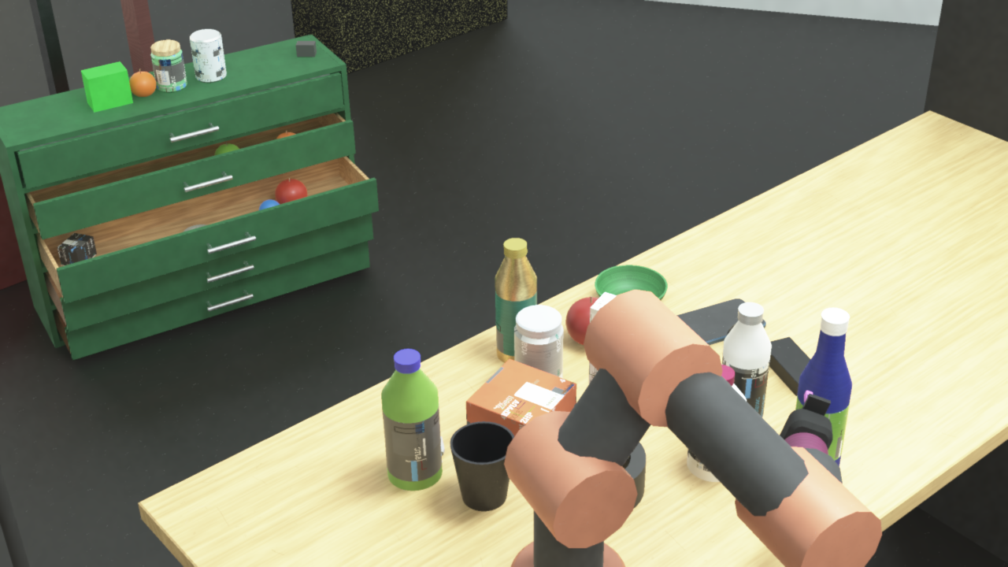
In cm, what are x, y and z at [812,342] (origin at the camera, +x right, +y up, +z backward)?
(42.1, -8.1, -187.9)

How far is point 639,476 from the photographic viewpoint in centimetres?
159.6

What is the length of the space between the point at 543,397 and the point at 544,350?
80 millimetres

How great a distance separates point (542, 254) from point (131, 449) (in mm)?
1204

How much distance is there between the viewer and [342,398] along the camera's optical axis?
3.174 metres

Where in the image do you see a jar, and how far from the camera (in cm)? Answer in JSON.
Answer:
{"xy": [539, 339], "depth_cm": 174.5}

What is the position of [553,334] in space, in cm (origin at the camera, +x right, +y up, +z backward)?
(6.2, -6.4, -174.5)

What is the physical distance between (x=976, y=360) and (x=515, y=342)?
2.039 feet

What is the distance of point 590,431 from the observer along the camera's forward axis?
4.467 ft

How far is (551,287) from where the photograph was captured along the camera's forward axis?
3.537m

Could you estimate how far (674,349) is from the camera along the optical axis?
4.289 feet

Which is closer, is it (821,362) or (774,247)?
(821,362)

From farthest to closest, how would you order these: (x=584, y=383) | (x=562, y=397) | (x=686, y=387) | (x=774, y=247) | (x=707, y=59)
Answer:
(x=707, y=59), (x=774, y=247), (x=584, y=383), (x=562, y=397), (x=686, y=387)

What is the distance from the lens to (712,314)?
1924 millimetres

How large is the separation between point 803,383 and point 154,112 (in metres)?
2.043

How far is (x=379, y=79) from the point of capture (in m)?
4.579

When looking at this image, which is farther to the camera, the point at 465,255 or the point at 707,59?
the point at 707,59

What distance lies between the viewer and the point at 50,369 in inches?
129.19
